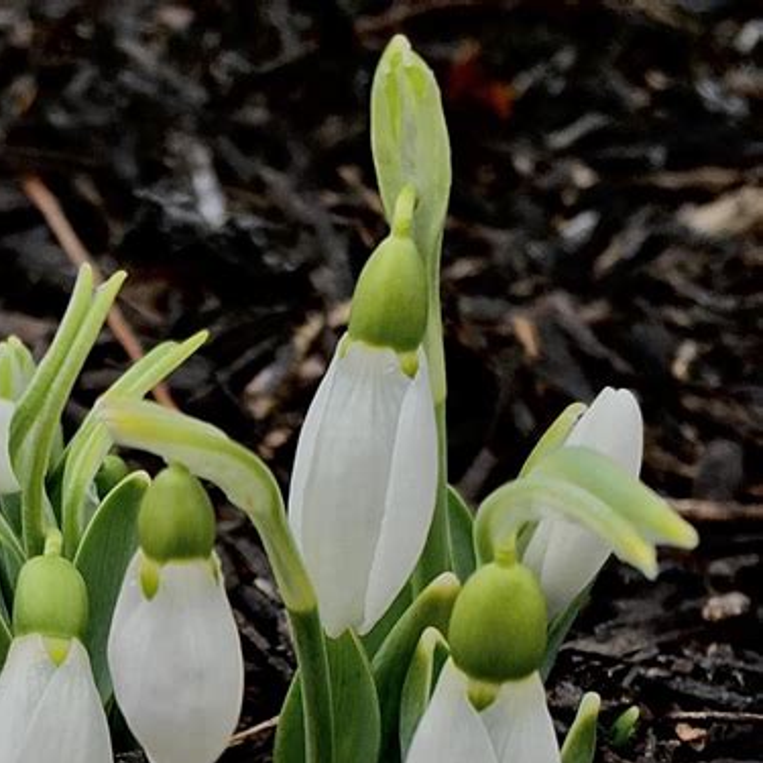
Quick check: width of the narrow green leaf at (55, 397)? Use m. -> approximately 0.003 metres
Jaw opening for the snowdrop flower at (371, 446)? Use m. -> approximately 0.010 metres
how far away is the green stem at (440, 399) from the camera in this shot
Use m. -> approximately 0.192 metres
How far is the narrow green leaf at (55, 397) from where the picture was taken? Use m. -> approximately 0.191 metres
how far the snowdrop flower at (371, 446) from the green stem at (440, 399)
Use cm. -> approximately 1.6 centimetres
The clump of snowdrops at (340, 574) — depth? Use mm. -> approximately 181 millimetres
